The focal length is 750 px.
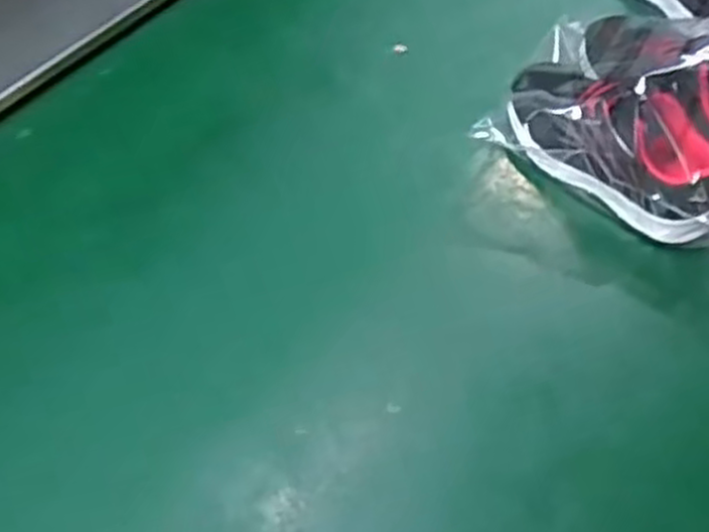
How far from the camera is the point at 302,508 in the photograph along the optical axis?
0.491 m

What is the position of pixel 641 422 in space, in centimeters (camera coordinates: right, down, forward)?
(20.7, 11.4, 53.4)

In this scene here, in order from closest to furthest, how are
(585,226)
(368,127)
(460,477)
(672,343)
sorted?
(460,477), (672,343), (585,226), (368,127)

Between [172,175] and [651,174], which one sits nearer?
[651,174]

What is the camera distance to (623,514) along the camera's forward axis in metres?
0.492

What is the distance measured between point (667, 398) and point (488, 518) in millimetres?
169

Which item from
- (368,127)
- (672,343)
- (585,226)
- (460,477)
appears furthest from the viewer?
(368,127)

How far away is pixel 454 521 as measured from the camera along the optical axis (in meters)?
0.491

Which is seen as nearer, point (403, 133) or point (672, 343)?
point (672, 343)

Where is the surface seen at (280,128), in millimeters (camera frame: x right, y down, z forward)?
(-67, -124, 704)

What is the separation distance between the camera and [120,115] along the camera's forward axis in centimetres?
70.2

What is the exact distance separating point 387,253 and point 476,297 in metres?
0.084

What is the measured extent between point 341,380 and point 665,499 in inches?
9.48

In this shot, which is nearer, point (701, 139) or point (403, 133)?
point (701, 139)

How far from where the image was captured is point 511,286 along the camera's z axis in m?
0.584

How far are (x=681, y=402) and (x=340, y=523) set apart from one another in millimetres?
267

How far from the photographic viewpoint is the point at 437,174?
0.661 meters

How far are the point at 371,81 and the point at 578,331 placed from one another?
0.321 metres

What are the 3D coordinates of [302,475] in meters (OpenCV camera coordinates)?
(-0.035, 0.144, 0.505)

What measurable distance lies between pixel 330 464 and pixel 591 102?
0.355 meters

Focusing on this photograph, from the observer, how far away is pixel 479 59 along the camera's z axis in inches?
29.07

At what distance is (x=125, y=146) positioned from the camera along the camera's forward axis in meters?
0.683

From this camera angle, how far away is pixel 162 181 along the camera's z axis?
66.3 centimetres
